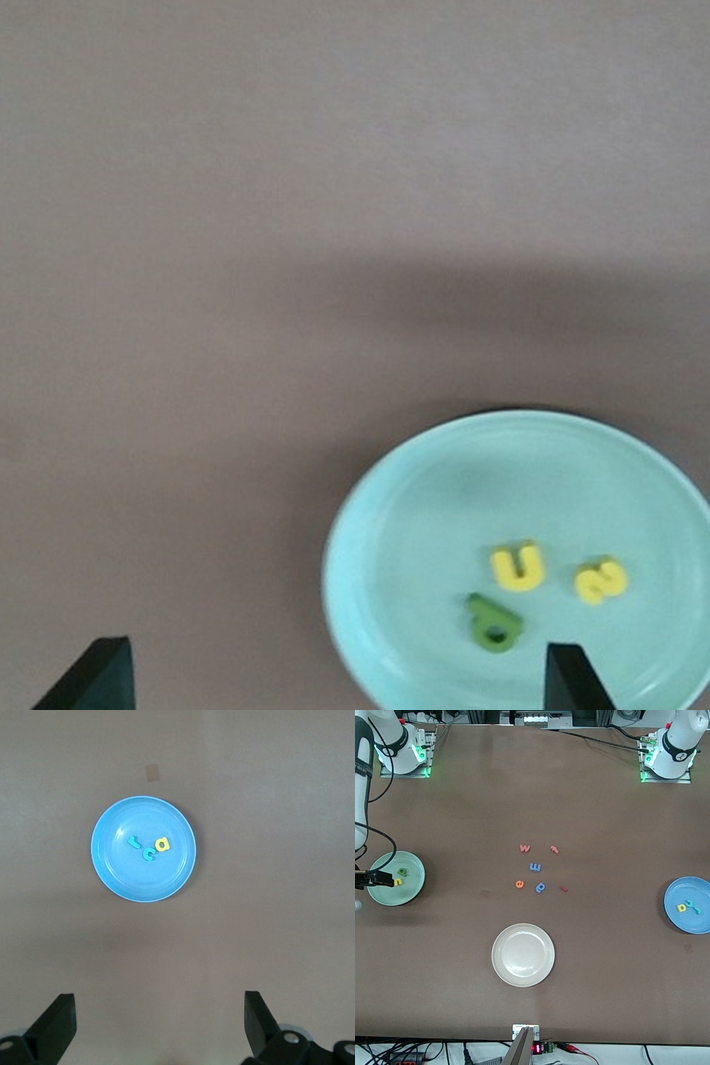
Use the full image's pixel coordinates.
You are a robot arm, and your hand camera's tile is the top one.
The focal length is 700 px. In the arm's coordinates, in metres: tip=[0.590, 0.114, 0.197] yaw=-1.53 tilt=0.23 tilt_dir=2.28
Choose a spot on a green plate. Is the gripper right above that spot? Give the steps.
Green plate: pixel (443, 511)
Spot straight below the gripper: (431, 437)
Error right in the picture: about 0.003 m
Error up in the picture: about -0.045 m
Picture right, in the arm's axes = (cos(yaw), sin(yaw)) = (cos(-1.53), sin(-1.53)) = (0.041, -0.999)
Picture up, in the arm's axes = (-sin(yaw), cos(yaw)) = (0.999, 0.041)
Move = error right * picture right + error up * picture up = 0.003 * (0.041, -0.999) + (-0.045) * (0.999, 0.041) = (-0.045, -0.005) m
Goal = tip + move = (0.590, 0.114) + (-0.045, -0.005) = (0.545, 0.109) m
Length of the move = sqrt((-0.045)^2 + (-0.005)^2) = 0.045 m
Lined up (within 0.02 m)? 0.045 >= 0.02, so no
